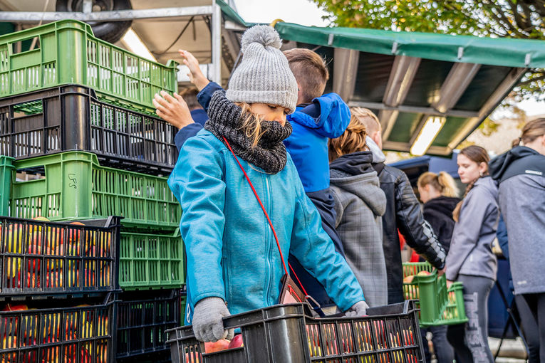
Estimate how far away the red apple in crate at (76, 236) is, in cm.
282.2
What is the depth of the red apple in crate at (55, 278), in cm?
269.5
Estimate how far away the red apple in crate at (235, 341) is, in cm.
178.4
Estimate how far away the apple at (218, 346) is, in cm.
177.0
